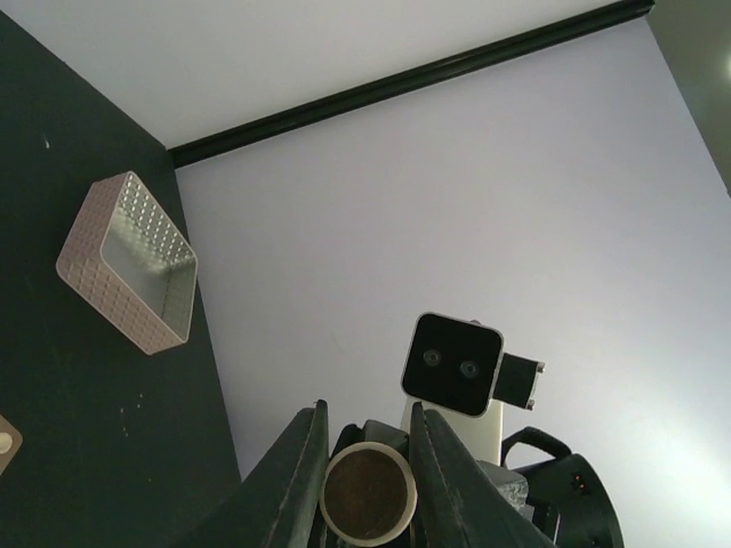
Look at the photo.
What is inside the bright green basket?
The basket is pale pink, and looks empty.

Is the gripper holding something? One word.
Yes

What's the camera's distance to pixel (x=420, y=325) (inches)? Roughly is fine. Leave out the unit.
8

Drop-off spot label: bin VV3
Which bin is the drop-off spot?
The drop-off spot is bin VV3.

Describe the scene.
A dark surface with an open pale pink, textured basket on it meets a large pale wall or panel with a black strip along one edge. Dark gripper fingers reach in from the bottom, with a round brown-faced object between them. Another camera-like device with two lenses is visible at the lower right.

